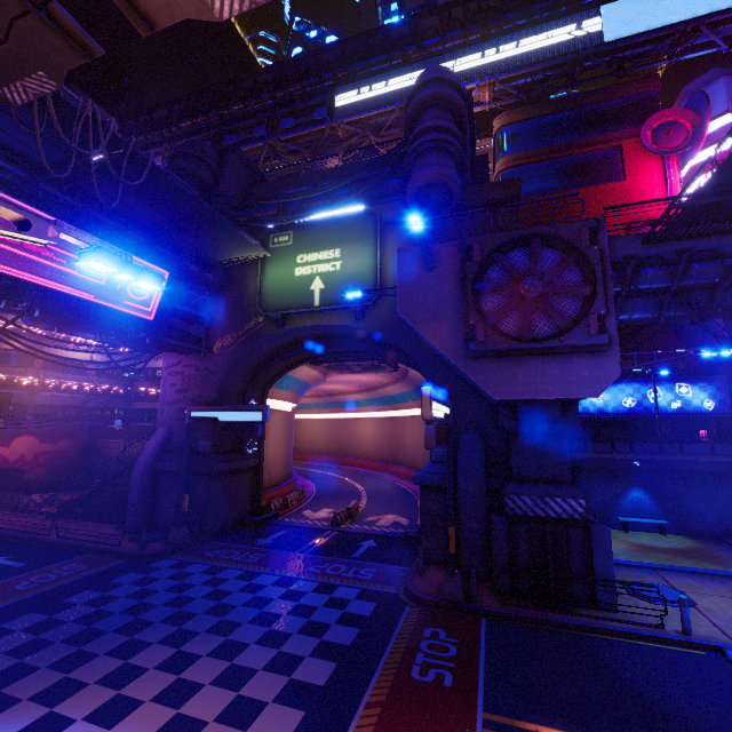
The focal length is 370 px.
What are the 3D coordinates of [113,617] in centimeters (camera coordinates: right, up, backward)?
(-849, -845, -1232)

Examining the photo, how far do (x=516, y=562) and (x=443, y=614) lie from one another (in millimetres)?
3409

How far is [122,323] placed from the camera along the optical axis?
57.9 ft

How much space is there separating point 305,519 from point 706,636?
66.9ft

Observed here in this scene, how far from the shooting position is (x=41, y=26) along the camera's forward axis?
6.02 m

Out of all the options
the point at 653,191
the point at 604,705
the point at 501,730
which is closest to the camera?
the point at 501,730

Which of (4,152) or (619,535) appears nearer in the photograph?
(4,152)

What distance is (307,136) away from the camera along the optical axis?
43125 millimetres

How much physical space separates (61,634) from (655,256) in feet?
75.6

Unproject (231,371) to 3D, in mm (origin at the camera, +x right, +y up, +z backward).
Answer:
(-8537, -327, -23250)

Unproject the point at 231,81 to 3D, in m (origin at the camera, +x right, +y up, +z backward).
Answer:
(-16.17, 34.19, -44.03)

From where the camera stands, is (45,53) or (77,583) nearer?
(45,53)

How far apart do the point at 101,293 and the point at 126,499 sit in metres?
16.1

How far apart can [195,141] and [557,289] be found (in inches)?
1014

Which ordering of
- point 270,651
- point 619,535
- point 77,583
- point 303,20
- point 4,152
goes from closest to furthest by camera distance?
point 270,651 < point 4,152 < point 77,583 < point 619,535 < point 303,20

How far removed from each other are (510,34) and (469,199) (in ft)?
97.1

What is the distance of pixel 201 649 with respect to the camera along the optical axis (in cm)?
1059

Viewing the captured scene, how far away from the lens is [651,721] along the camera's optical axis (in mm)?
8102

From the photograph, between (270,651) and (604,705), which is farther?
(270,651)

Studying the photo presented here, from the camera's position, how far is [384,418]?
52.1 m

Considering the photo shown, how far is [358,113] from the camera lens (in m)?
39.8

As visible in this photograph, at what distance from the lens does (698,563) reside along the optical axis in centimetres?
1680

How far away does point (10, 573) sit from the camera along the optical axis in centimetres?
1584
